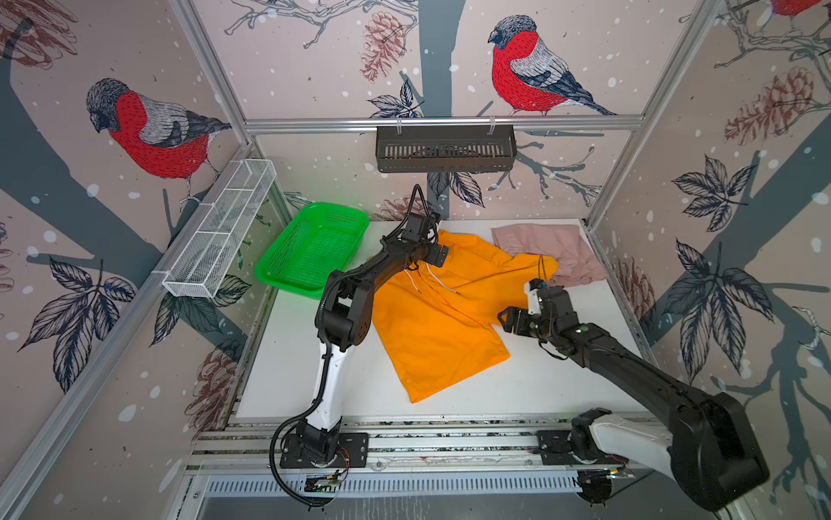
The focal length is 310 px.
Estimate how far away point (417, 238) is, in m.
0.82
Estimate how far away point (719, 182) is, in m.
0.70
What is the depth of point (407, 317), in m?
0.95
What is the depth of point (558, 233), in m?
1.15
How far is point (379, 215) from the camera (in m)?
1.25
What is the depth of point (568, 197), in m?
1.19
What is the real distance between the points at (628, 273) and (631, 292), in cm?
6.4
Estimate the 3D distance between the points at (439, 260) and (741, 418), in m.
0.68
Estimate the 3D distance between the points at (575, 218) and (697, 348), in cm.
59.6
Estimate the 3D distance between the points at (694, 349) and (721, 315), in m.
0.12
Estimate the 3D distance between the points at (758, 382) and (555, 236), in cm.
62.6
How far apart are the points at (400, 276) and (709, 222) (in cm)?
82.5
